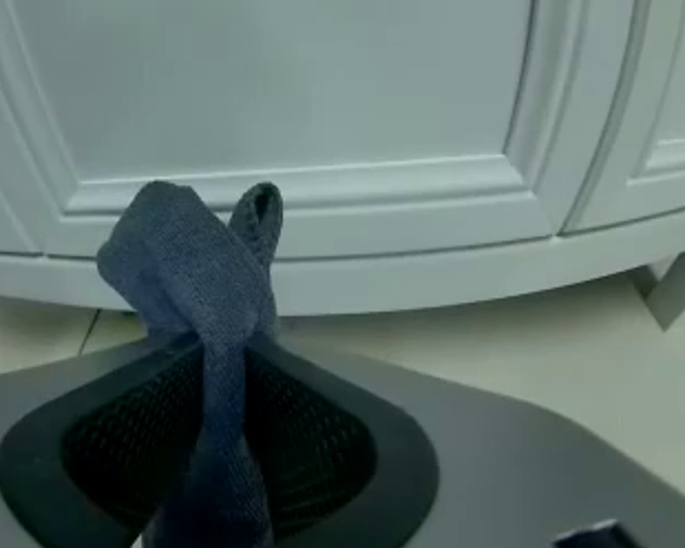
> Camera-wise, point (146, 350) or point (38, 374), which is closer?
point (38, 374)
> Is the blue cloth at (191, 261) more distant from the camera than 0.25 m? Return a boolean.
false
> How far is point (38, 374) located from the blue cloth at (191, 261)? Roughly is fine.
~0.06 m
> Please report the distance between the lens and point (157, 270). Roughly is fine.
~0.10 m
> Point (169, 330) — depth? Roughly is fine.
~0.10 m
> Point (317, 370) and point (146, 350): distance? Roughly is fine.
~0.05 m
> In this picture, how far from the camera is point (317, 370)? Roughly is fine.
~0.09 m
